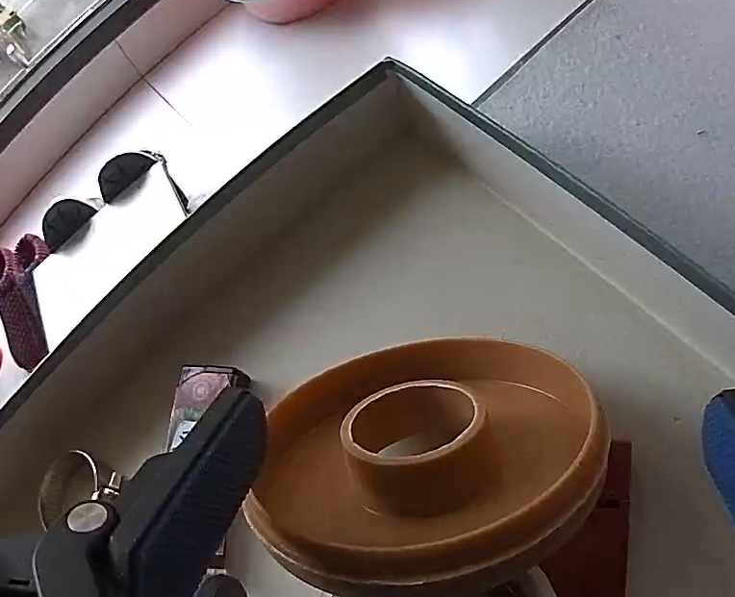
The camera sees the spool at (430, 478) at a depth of 11.4 cm.
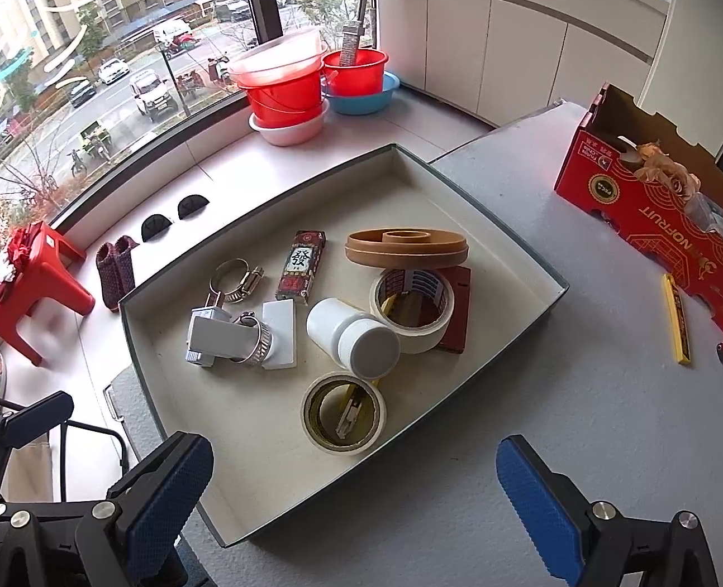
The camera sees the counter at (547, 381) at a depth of 22.0 cm.
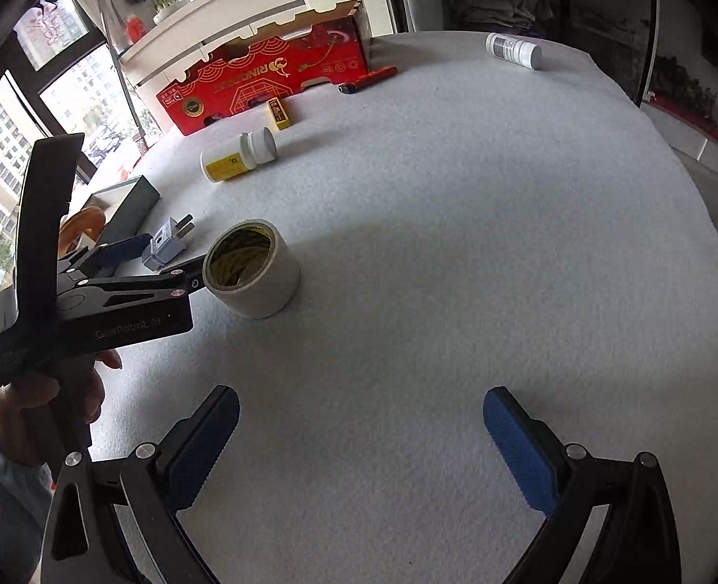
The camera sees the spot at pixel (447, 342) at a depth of 13.0 cm.
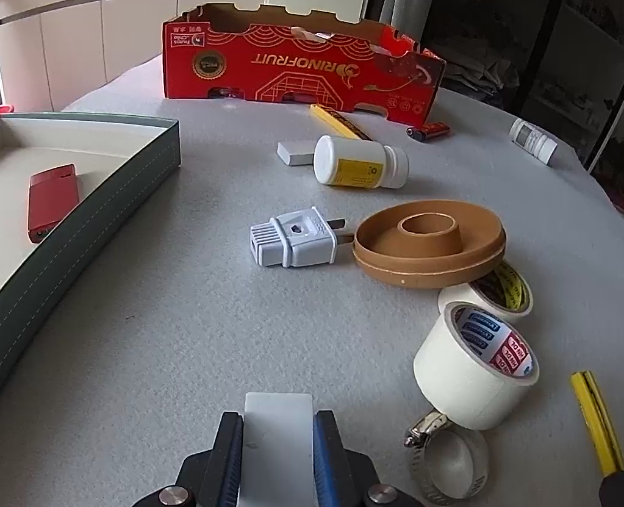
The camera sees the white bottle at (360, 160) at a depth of 24.8 cm.
